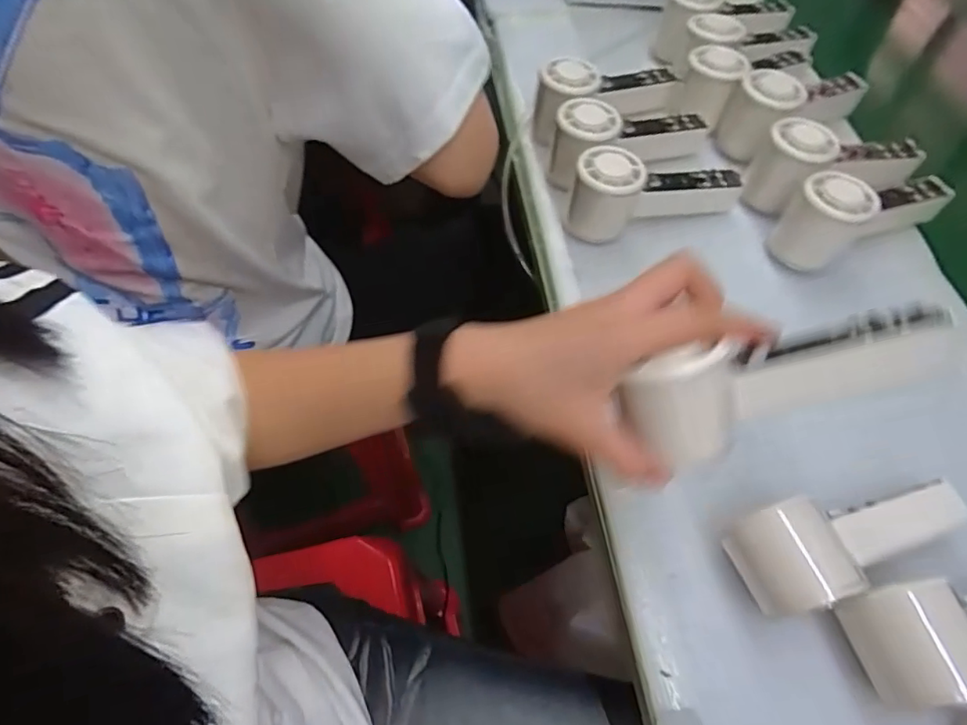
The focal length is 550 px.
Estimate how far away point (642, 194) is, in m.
0.445
